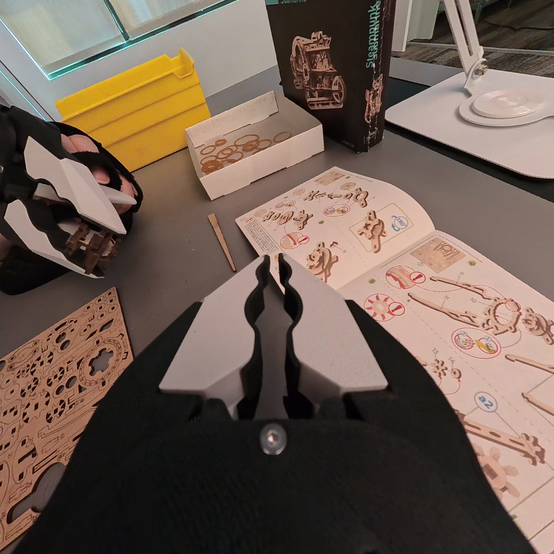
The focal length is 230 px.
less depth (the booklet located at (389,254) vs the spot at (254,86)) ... the booklet located at (389,254)
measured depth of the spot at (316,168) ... 11.7 in
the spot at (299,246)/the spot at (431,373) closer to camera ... the spot at (431,373)
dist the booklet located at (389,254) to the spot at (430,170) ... 4.9 in
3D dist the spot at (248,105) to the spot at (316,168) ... 8.5 in
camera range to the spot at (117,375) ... 7.6 in
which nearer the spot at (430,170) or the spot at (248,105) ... the spot at (430,170)
